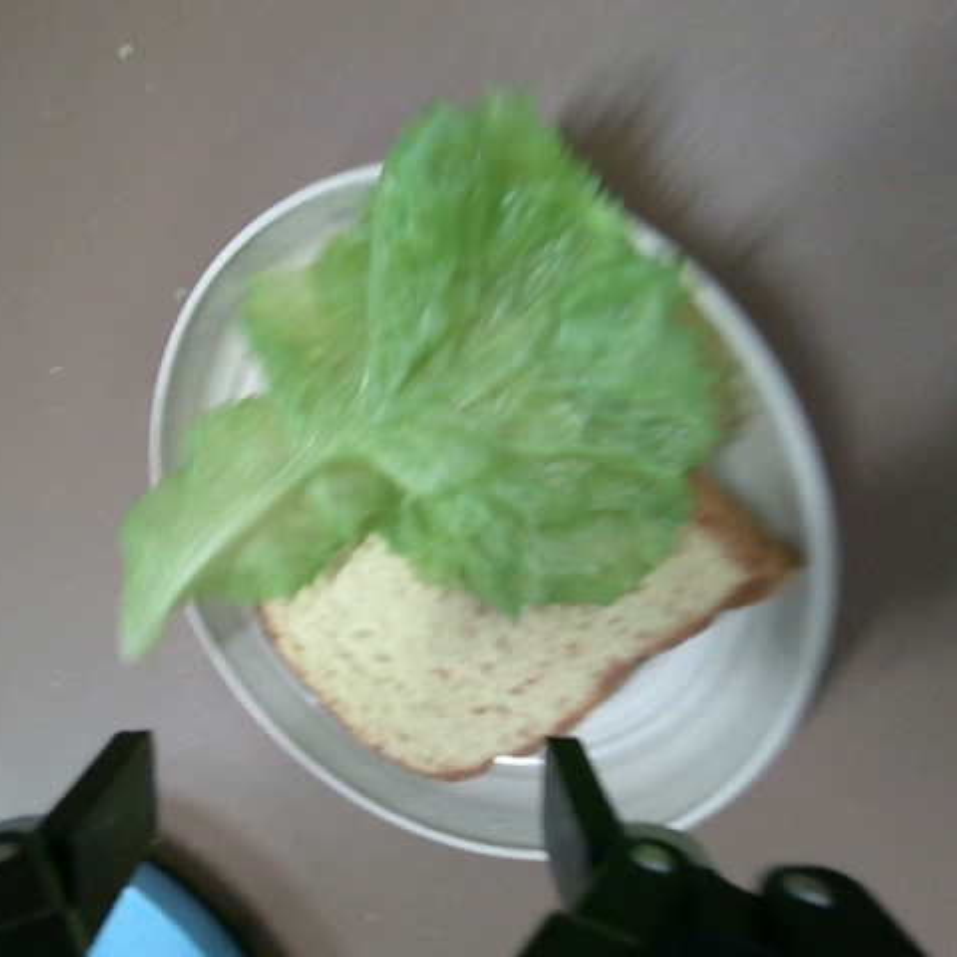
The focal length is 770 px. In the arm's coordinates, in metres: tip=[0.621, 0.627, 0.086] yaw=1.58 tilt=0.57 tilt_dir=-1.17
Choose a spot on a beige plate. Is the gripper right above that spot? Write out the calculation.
Beige plate: pixel (778, 658)
Spot straight below the gripper: (472, 638)
Offset right in the picture ≈ 0.075 m
Offset up in the picture ≈ 0.008 m (measured parallel to the ground, though from here the point appears below the landing spot)
Picture right, in the arm's axes = (cos(yaw), sin(yaw)) = (cos(1.58), sin(1.58)) = (-0.009, 1.000)
Picture up, in the arm's axes = (-sin(yaw), cos(yaw)) = (-1.000, -0.009)
Move = offset right * picture right + offset up * picture up = 0.075 * (-0.009, 1.000) + 0.008 * (-1.000, -0.009) = (-0.009, 0.075) m
Goal = tip + move = (0.621, 0.627) + (-0.009, 0.075) = (0.612, 0.702) m
Length of the move = sqrt((-0.009)^2 + 0.075^2) = 0.076 m
Lined up (within 0.02 m)? 0.076 >= 0.02, so no
